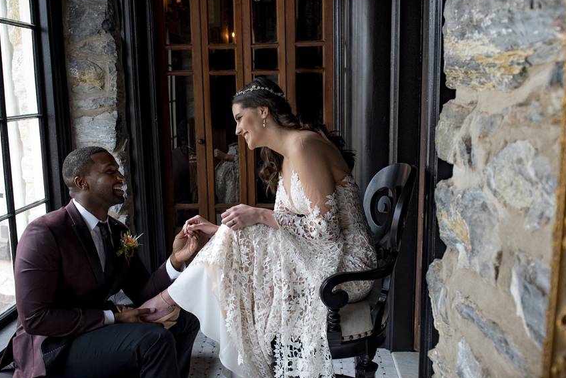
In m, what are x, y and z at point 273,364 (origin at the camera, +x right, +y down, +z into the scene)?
(-0.04, 0.67, 2.23)

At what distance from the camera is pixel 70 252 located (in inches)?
88.1

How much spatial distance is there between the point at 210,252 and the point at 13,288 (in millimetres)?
1246

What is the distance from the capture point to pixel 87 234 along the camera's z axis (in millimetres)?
2307

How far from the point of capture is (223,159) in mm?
3649

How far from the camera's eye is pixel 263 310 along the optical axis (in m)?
2.19

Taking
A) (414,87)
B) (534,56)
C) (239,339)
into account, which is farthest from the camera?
(414,87)

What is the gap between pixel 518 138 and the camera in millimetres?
1083

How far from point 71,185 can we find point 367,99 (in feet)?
5.20

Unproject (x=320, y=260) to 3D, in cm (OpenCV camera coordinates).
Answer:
(14, 27, 223)

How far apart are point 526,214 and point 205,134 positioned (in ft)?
9.04

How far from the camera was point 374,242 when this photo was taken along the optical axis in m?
2.42

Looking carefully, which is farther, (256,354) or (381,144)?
(381,144)

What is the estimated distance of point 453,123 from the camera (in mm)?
1495

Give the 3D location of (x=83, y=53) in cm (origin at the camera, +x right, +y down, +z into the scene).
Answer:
(-110, -74, 321)

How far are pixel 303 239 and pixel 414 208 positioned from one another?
0.97 m

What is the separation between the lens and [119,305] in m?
2.61

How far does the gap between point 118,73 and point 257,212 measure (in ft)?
4.87

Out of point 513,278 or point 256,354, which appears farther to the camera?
point 256,354

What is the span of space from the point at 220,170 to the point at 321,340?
1.79 metres

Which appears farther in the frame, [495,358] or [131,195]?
[131,195]

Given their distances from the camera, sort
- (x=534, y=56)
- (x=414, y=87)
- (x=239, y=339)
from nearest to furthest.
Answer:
(x=534, y=56) → (x=239, y=339) → (x=414, y=87)

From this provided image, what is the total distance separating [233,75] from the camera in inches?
139
